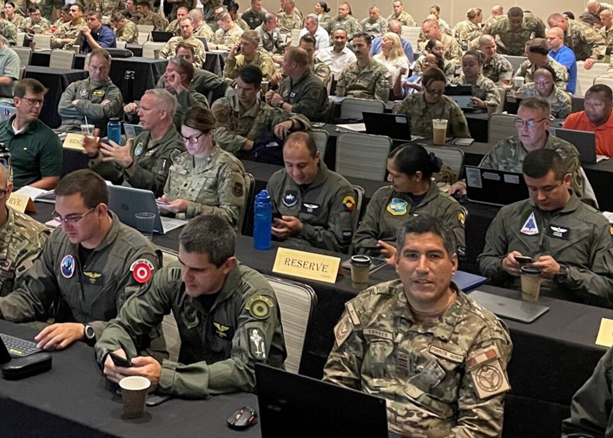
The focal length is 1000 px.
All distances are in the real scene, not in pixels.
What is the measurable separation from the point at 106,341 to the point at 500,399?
117 cm

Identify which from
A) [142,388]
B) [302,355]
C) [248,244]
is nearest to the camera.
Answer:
[142,388]

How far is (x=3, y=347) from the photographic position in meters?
2.93

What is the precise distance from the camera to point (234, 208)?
5.11 m

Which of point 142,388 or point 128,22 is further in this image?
point 128,22

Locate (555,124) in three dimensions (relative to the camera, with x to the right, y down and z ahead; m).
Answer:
(1.92, -0.74, 7.94)

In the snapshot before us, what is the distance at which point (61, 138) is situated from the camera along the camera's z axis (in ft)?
20.9

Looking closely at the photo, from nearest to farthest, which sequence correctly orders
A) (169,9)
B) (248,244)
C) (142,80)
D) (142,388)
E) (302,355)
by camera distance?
(142,388) → (302,355) → (248,244) → (142,80) → (169,9)

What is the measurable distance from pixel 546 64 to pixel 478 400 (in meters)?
6.00

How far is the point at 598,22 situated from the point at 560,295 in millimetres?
11115

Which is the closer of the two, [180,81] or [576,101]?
[180,81]

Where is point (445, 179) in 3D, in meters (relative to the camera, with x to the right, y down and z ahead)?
(0.71, -0.21, 5.29)

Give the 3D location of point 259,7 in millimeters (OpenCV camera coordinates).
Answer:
(-800, -3572, 16771)

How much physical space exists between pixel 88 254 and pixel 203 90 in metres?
5.42

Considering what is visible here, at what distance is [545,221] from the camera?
13.8ft

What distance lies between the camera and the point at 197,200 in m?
5.17

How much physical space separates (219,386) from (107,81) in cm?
539

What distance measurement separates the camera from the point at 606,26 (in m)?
14.0

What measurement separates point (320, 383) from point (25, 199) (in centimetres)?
275

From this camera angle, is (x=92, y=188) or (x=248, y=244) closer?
(x=92, y=188)

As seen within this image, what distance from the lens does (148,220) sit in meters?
4.45

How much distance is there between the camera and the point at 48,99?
10.8 metres

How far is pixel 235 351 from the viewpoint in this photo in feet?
10.2
